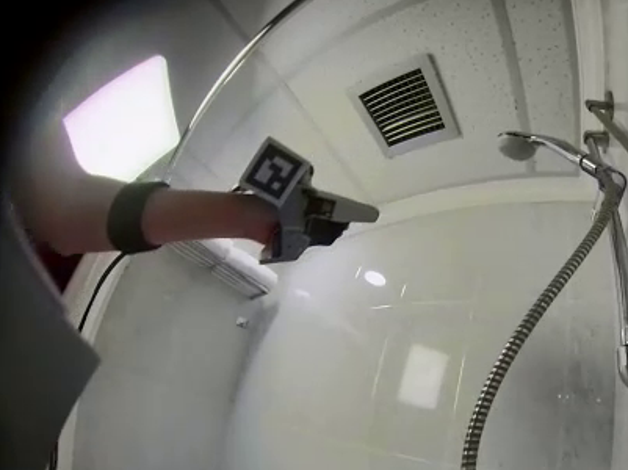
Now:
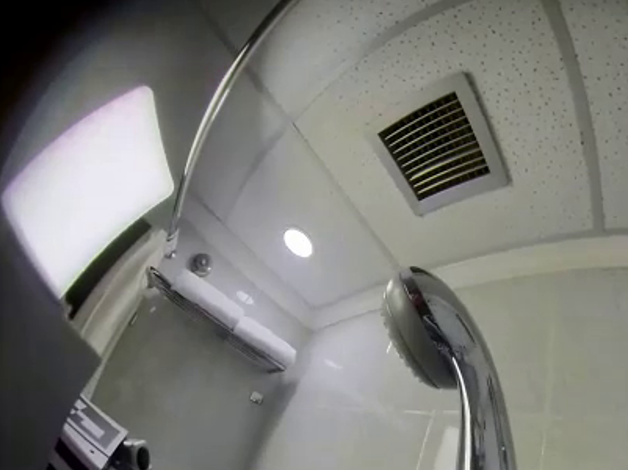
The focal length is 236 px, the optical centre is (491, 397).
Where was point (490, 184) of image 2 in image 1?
[445, 136]
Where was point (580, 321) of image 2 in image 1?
[505, 240]
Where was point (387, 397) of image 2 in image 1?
[362, 299]
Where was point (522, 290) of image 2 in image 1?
[467, 218]
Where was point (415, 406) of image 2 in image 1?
[384, 302]
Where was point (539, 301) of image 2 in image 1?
[479, 226]
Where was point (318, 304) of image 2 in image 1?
hidden
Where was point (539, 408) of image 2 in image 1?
[469, 295]
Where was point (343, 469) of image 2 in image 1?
[328, 355]
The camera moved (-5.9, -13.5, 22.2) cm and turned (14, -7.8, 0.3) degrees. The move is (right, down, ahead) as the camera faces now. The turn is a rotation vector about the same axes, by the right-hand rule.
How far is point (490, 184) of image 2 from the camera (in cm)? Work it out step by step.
Same point in image 1: (445, 136)
Lens distortion: too large to triangulate
Depth by eye ≈ 42.9 cm
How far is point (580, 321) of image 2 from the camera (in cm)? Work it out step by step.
Same point in image 1: (505, 240)
Lens distortion: too large to triangulate
Depth by eye ≈ 46.9 cm
